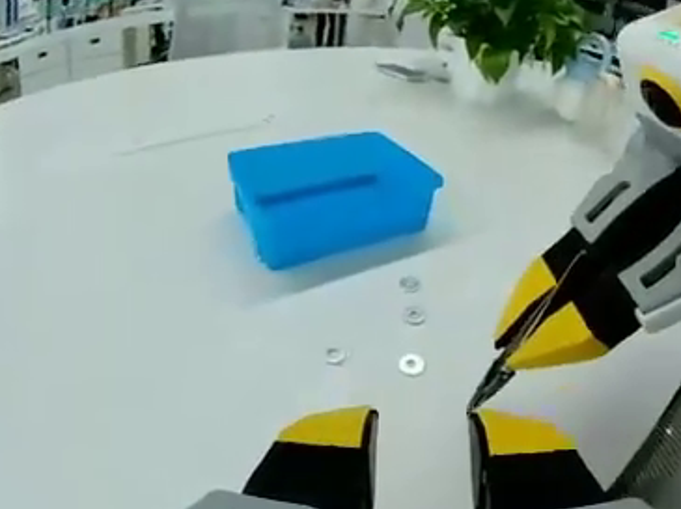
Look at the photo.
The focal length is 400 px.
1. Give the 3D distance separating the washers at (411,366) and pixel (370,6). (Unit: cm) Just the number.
329.8
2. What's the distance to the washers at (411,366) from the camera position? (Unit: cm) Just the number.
24.6
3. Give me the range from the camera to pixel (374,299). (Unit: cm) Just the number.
29.3
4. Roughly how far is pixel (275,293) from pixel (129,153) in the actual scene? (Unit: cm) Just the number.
33.5
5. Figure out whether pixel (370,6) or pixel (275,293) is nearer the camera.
pixel (275,293)
